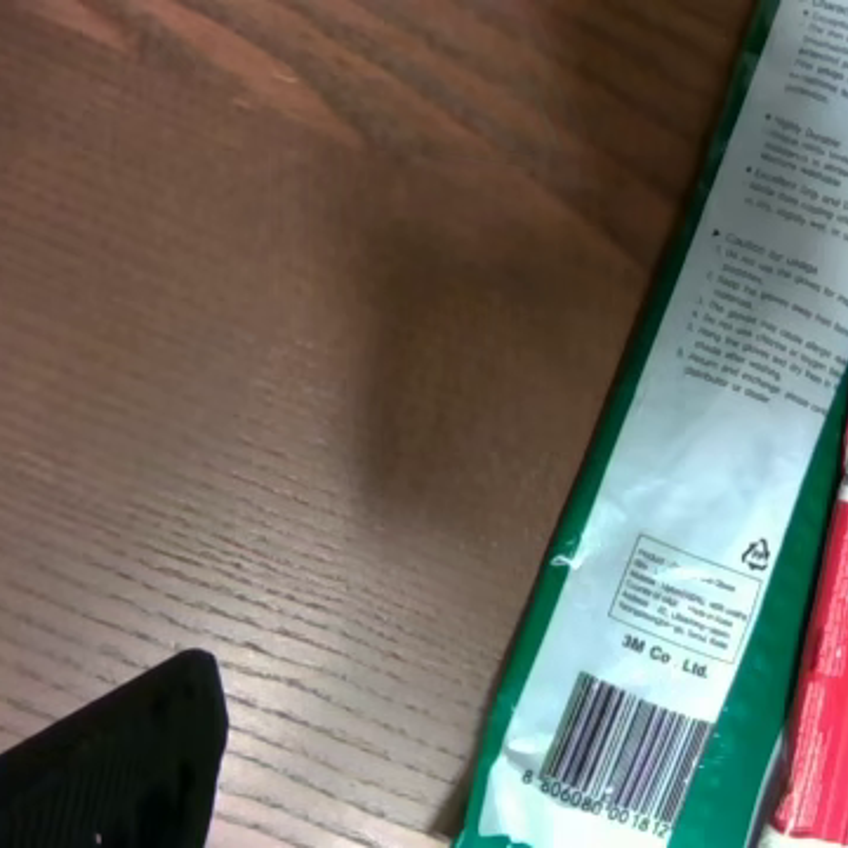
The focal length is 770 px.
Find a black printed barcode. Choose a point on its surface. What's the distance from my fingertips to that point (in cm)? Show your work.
Where the fingertips would meet: pixel (533, 695), depth ≈ 9.5 cm
Black printed barcode: pixel (625, 750), depth ≈ 19.2 cm
Forward = object depth − fingertip depth = 19.2 − 9.5 = 9.7 cm
Right of the fingertips ≈ 2.2 cm
Down from the fingertips ≈ 4.8 cm
Straight-line distance = √(forward² + right² + down²) = √(9.7² + 2.2² + 4.8²) = 11.0 cm
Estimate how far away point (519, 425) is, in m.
0.200
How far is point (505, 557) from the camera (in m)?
0.200
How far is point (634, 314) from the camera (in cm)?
20.4
